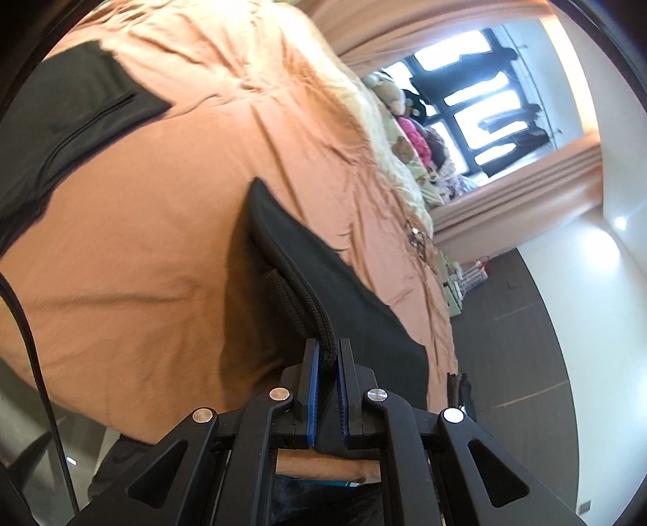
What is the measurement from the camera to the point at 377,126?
1.015 meters

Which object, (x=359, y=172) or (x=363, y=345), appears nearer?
(x=363, y=345)

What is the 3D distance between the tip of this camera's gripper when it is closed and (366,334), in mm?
296

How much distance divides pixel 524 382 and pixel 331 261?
172.8 centimetres

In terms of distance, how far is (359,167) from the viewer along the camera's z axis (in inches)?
32.17

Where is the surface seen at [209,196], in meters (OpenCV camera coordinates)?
(-0.138, -0.098, 0.260)

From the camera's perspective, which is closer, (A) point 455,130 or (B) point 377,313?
(B) point 377,313

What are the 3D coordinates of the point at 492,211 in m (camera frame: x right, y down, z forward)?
(1.211, -0.491, 1.457)

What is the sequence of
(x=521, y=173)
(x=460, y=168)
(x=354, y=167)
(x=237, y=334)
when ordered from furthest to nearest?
(x=460, y=168) > (x=521, y=173) > (x=354, y=167) > (x=237, y=334)

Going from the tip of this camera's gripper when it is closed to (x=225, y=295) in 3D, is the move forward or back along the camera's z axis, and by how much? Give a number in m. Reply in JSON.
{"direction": "forward", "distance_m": 0.106}

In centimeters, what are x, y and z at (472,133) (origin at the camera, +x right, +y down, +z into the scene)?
(140.7, -139.0, 176.3)

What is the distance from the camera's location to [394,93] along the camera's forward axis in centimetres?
121.3

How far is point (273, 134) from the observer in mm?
432

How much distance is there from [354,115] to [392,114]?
2.690 feet

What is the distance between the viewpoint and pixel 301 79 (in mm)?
659

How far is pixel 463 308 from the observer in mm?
1854

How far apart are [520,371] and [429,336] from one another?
3.992ft

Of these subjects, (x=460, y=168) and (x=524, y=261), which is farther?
(x=460, y=168)

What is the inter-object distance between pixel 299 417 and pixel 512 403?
1.858 meters

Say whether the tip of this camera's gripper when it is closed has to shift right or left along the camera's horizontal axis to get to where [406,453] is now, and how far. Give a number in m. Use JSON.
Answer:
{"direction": "right", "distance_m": 0.021}

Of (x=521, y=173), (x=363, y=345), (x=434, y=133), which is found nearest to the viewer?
(x=363, y=345)

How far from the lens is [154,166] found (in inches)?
8.05

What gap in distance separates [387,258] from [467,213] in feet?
4.209

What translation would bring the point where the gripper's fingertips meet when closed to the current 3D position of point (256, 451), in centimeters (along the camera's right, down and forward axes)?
(-1.7, 1.0, -8.0)

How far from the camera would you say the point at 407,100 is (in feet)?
5.112

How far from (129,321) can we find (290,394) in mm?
158

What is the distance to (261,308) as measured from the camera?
0.266 metres
